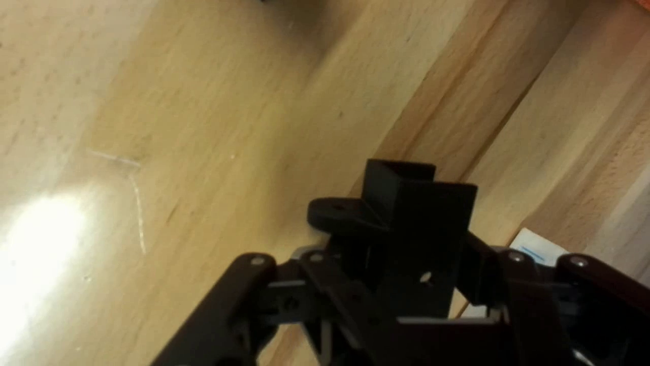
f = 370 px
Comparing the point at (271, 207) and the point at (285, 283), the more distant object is the point at (271, 207).
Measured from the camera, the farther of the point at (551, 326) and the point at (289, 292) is the point at (289, 292).
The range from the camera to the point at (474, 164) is 17.1 cm.
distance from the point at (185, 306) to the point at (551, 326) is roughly 13.0 cm
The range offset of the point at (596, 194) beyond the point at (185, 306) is 4.4 cm.
